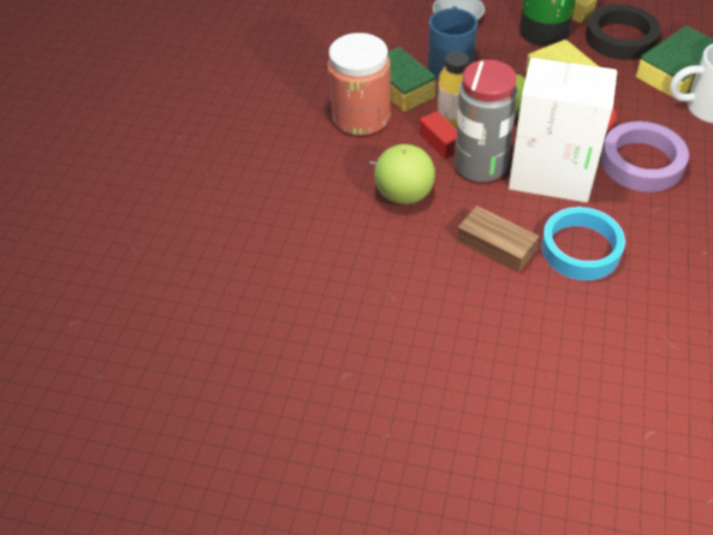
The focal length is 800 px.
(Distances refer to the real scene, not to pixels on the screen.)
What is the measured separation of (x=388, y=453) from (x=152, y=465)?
23.0cm

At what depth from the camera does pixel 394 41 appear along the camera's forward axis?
47.43 inches

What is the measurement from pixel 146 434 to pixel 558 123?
1.826 ft

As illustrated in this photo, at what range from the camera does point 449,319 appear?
2.885 feet

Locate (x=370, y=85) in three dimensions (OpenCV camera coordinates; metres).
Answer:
(0.018, -0.229, 1.008)

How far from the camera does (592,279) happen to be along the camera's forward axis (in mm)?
904

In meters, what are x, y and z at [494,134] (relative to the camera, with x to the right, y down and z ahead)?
(0.164, -0.158, 0.942)

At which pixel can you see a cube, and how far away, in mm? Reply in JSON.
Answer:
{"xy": [583, 6], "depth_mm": 1194}

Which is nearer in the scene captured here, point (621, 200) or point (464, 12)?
point (621, 200)

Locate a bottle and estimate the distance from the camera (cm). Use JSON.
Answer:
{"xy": [451, 85], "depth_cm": 102.6}

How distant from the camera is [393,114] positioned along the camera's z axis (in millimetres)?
1099

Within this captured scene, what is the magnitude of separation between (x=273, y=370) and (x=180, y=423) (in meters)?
0.11

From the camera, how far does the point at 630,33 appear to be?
119.7 cm

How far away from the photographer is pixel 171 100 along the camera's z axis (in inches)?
44.75

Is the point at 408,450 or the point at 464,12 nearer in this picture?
the point at 408,450

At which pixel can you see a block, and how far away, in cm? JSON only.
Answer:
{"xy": [497, 238], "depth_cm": 91.6}

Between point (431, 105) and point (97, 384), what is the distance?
0.57 m

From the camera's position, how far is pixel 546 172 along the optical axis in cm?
96.1

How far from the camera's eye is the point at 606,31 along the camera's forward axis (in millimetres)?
1201
